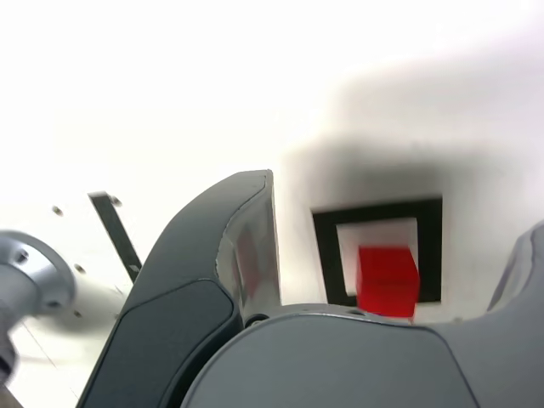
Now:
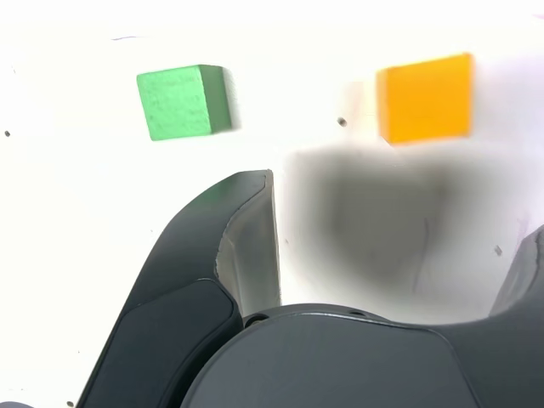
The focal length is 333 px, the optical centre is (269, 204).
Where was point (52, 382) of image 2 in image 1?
[28, 184]
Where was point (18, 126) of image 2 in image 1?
out of view
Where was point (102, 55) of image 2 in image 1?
out of view
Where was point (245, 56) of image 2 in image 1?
out of view
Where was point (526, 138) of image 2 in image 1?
out of view
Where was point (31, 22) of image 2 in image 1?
out of view
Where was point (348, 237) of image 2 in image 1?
out of view
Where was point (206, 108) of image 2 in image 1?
out of view
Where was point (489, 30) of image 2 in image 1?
out of view
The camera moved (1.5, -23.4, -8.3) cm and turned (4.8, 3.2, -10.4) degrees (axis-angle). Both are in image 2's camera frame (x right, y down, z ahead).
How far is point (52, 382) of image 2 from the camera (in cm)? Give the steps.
Same point in image 1: (28, 184)
Lens distortion: small
With the camera's turn undone = (28, 184) rotated by (-4.8, -3.2, 10.4) degrees = (6, 165)
Shift in y = 165 − 382 = -217 px
Pixels from centre = 165 − 204 = -39 px
Depth = (focal length × move down − pixels from centre × move ahead) ÷ shift = (333 × (-23.4) − (-39) × (-8.3)) ÷ (-217) = (-7792.2 − 323.7) ÷ (-217) = -8115.9 ÷ (-217) = 37.4 cm
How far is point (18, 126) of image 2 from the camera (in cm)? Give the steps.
Same point in image 1: out of view, so can't triangulate
Depth ≈ 26.1 cm
